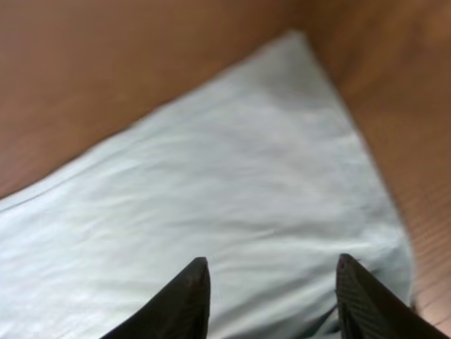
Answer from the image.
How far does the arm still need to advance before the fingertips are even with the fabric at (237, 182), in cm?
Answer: 11.1 centimeters
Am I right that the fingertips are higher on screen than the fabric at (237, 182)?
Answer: No
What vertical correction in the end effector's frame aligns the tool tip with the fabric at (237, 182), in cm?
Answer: 2.3 centimeters down
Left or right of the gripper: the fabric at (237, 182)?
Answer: Left
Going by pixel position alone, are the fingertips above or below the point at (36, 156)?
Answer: Below
